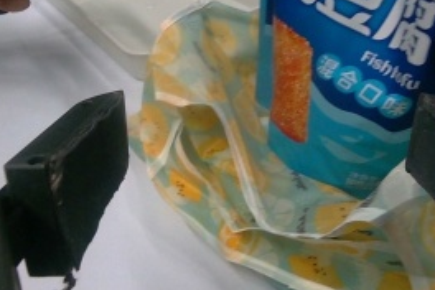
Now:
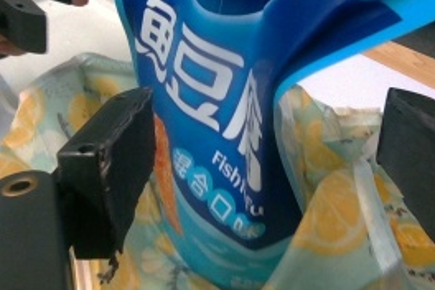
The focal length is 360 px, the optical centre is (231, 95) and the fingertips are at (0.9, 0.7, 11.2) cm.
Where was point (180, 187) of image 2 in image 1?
[321, 88]
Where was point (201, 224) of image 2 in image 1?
[339, 118]
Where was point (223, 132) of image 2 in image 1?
[373, 36]
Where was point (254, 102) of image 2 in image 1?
[418, 0]
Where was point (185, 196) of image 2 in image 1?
[325, 96]
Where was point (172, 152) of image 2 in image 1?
[316, 60]
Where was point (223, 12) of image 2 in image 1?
out of view
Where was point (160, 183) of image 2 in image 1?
[285, 100]
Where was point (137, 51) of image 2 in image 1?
out of view
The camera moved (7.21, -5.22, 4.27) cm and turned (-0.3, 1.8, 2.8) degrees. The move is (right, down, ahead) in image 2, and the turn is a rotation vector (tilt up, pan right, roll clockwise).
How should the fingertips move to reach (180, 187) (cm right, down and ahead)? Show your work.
Same point in image 1: (321, 88)
Lens distortion: small
Corrected for the turn = (321, 88) rotated by (0.3, -1.8, -2.8) degrees = (309, 82)
Parallax in x = 309 − 180 = 129 px
Pixels from centre = 309 − 231 = 78 px
Depth = (focal length × move right − pixels from centre × move ahead) / parallax = (360 × 7.21 − 78 × 4.27) / 129 = (2595.6 − 333.06) / 129 = 2262.54 / 129 = 17.5 cm
Right of the camera = (x − centre x) × depth / focal length = (180 − 231) × 17.5 / 360 = -2.5 cm
Down from the camera = (y − centre y) × depth / focal length = (187 − 95) × 17.5 / 360 = 4.5 cm
Offset = (right, down, depth) − fingertips = (-2.5, 4.5, 17.5) − (0.9, 0.7, 11.2) = (-3.4, 3.8, 6.3) cm
If I closed now, would that point be between the fingertips? no
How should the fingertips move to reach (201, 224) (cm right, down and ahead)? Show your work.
Same point in image 1: (339, 118)
Lens distortion: small
Corrected for the turn = (339, 118) rotated by (0.3, -1.8, -2.8) degrees = (328, 111)
Parallax in x = 328 − 201 = 127 px
Pixels from centre = 328 − 231 = 97 px
Depth = (focal length × move right − pixels from centre × move ahead) / parallax = (360 × 7.21 − 97 × 4.27) / 127 = (2595.6 − 414.19) / 127 = 2181.41 / 127 = 17.2 cm
Right of the camera = (x − centre x) × depth / focal length = (201 − 231) × 17.2 / 360 = -1.4 cm
Down from the camera = (y − centre y) × depth / focal length = (224 − 95) × 17.2 / 360 = 6.2 cm
Offset = (right, down, depth) − fingertips = (-1.4, 6.2, 17.2) − (0.9, 0.7, 11.2) = (-2.3, 5.5, 6.0) cm
If I closed now, would that point be between the fingertips? no
